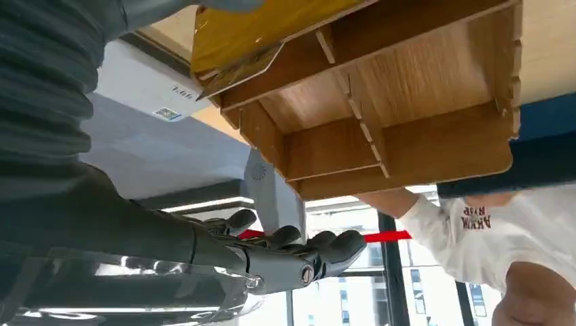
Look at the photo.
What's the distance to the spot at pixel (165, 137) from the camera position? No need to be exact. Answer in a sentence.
Along the camera's viewing axis, the spot at pixel (165, 137) is 92 in out.
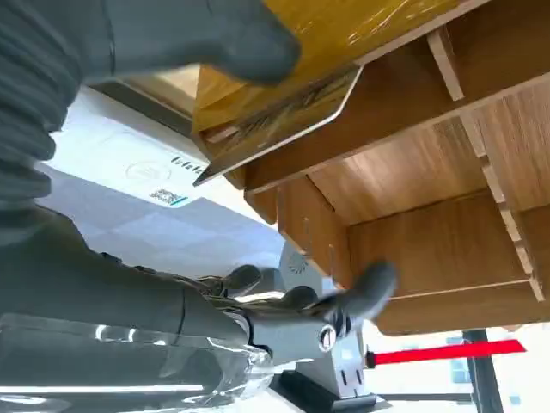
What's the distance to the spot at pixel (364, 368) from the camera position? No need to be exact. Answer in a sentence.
Along the camera's viewing axis, the spot at pixel (364, 368) is 53 in out.
